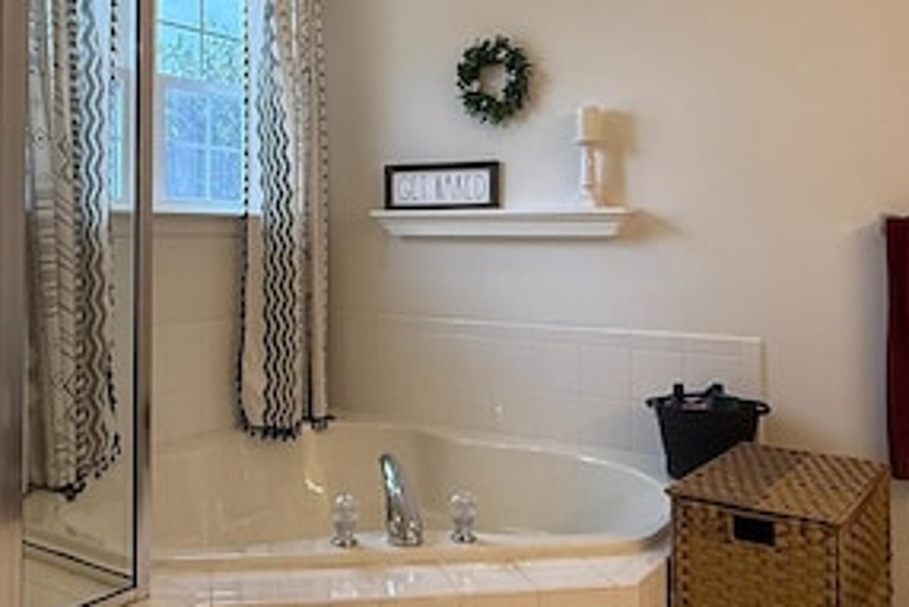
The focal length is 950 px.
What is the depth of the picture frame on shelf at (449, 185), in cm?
315.4
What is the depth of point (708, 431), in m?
2.467
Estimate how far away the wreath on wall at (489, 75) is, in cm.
305.7
